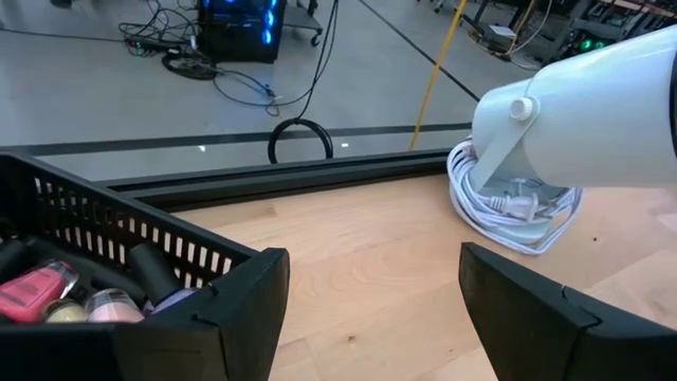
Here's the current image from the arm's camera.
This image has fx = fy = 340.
the black basket at (101, 229) side-to-side offset relative to the gripper	Left by 14.0 cm.
the black basket at (101, 229) offset from the fingertips along pointing direction	6.9 cm.
